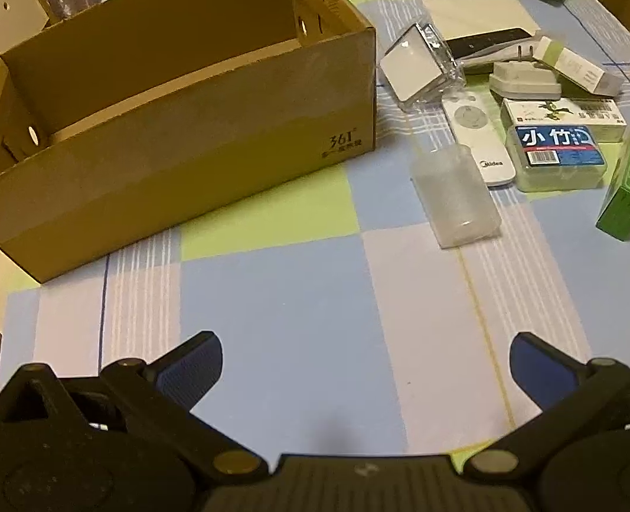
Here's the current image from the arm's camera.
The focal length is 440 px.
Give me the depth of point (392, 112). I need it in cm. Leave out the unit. 39.8
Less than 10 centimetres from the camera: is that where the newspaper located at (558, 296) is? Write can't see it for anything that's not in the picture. can't see it
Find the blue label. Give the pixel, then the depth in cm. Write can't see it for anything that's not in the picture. (561, 156), 31.4 centimetres
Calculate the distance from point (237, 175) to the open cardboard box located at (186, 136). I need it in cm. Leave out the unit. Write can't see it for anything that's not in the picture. 6.1
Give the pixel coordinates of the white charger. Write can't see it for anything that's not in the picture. (525, 80)
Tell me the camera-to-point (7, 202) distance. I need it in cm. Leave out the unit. 26.0
